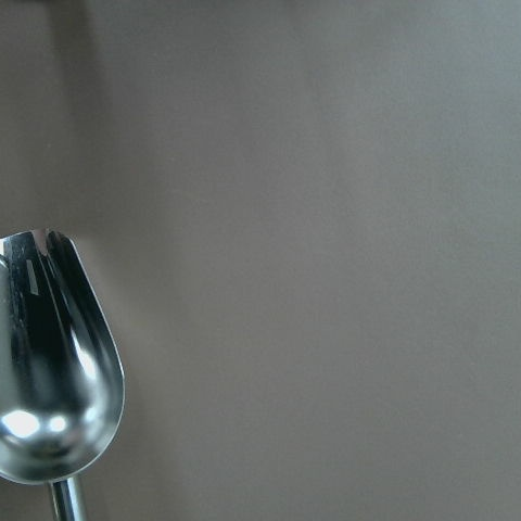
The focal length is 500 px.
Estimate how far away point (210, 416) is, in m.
0.331
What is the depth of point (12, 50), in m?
0.320
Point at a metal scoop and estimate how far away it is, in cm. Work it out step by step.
Position in the image: (41, 380)
Edges: (41, 230), (41, 483)
Apparent size = 483 − 230 = 253 px
Physical size ≈ 15.0 cm
Depth = focal length × physical size ÷ apparent size = 500 × 15.0 ÷ 253 = 29.6 cm
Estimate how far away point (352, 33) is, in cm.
32.3
